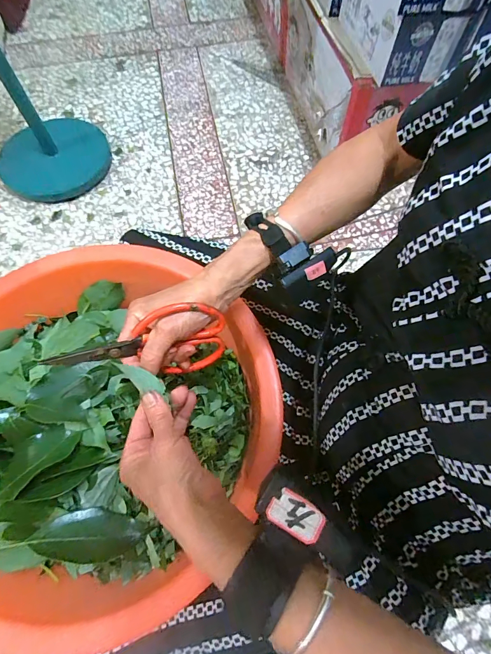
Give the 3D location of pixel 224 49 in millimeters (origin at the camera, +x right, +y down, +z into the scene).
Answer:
(-77, -1065, 1351)

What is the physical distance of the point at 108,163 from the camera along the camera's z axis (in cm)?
111.6

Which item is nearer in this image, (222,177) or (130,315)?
(130,315)

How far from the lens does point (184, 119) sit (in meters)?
1.193

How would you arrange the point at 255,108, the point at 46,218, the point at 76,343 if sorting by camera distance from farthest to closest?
the point at 255,108
the point at 46,218
the point at 76,343

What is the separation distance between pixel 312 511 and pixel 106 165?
1.171m

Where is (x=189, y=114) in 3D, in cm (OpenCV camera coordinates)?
(-18.6, -72.1, 120.0)

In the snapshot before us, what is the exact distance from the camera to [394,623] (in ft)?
0.729

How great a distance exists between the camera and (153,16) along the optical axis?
1.473 m

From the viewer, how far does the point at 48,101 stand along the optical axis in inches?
48.98

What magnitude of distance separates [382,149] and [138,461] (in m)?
0.340

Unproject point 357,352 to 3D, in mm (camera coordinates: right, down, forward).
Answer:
(113, 25, 358)

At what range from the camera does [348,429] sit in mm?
334

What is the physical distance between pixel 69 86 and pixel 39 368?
4.212 ft

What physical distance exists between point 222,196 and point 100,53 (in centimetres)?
86.7

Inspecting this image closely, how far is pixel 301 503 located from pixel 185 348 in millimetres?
164

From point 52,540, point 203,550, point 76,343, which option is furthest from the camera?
point 76,343

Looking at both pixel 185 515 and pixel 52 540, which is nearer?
pixel 185 515

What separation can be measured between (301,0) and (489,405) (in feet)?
4.200

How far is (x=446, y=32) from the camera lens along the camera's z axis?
27.34 inches

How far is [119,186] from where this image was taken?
107.5 centimetres

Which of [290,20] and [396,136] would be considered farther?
[290,20]

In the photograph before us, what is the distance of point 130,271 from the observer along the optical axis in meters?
0.464
